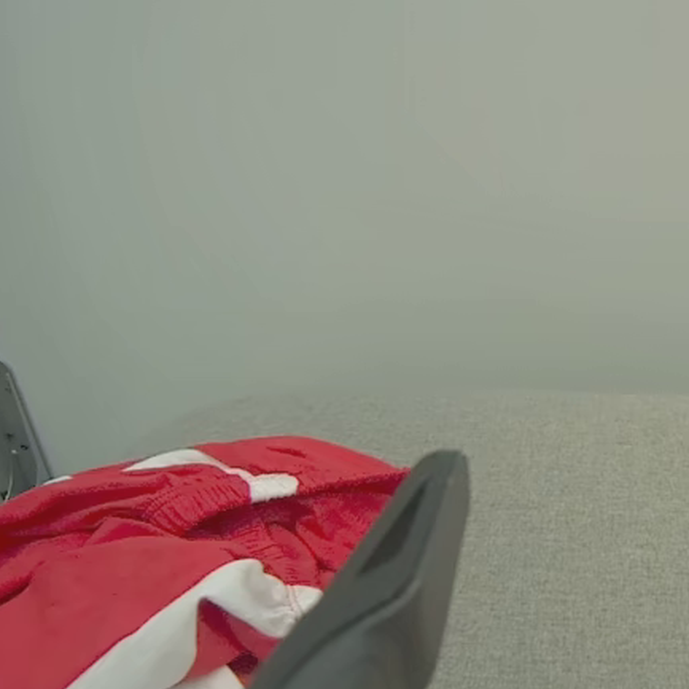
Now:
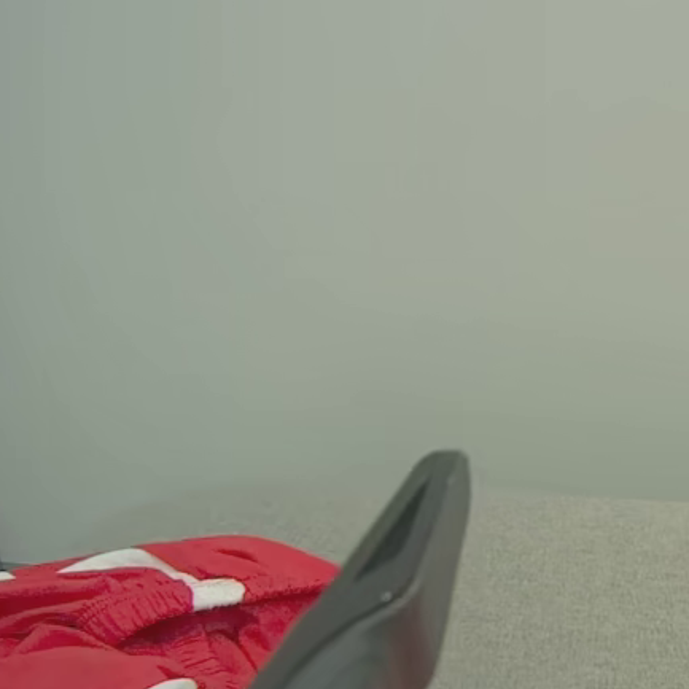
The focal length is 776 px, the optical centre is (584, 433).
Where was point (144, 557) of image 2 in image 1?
[199, 456]
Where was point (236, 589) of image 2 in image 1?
[290, 482]
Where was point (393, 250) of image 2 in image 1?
[415, 154]
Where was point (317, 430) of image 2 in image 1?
[349, 342]
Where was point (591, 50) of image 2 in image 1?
out of view
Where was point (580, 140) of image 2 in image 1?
[601, 28]
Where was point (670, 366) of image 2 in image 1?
out of view
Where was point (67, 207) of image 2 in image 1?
[86, 124]
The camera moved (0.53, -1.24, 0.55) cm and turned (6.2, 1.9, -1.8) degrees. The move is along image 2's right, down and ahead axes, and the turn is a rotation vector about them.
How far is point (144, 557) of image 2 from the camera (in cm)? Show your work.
Match in image 1: (199, 456)
Lens distortion: small
Corrected for the turn = (199, 456) rotated by (-6.2, -1.9, 1.8) degrees = (161, 529)
Parallax in y = 529 − 557 = -28 px
Pixels from centre = 529 − 433 = 96 px
Depth = (focal length × move down − pixels from centre × move ahead) / parallax = (776 × (-1.24) − 96 × 0.55) / (-28) = (-962.24 − 52.8) / (-28) = -1015.04 / (-28) = 36.3 cm
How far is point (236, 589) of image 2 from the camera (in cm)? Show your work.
Match in image 1: (290, 482)
Lens distortion: small
Corrected for the turn = (290, 482) rotated by (-6.2, -1.9, 1.8) degrees = (254, 558)
Parallax in y = 558 − 589 = -31 px
Pixels from centre = 558 − 433 = 125 px
Depth = (focal length × move down − pixels from centre × move ahead) / parallax = (776 × (-1.24) − 125 × 0.55) / (-31) = (-962.24 − 68.75) / (-31) = -1030.99 / (-31) = 33.3 cm
